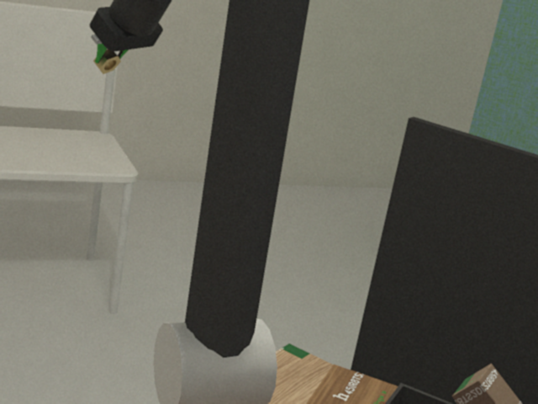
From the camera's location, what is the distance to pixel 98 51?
120.4 centimetres

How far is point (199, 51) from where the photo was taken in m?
3.744

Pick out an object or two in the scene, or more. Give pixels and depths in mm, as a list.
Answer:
- nut (108, 61): 1229 mm

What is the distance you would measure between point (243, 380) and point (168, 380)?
0.071 meters

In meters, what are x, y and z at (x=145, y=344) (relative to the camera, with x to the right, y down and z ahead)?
(-0.361, 0.418, 2.553)

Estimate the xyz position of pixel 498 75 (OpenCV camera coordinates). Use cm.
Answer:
(74.9, -41.4, 284.4)

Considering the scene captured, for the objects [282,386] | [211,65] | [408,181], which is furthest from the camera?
[211,65]

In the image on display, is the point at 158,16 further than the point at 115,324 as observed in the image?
No

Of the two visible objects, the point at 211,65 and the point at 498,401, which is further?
the point at 211,65

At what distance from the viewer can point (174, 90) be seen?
376.8 cm

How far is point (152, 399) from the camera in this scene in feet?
7.535

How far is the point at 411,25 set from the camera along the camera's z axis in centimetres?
407.5

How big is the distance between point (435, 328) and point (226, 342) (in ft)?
2.244

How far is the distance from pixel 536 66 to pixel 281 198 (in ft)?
4.903

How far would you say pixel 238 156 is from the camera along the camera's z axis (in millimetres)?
745

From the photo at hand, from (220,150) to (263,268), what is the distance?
0.124 metres

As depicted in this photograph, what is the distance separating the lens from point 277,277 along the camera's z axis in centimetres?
315.1

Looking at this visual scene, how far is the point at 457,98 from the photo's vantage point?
14.198ft
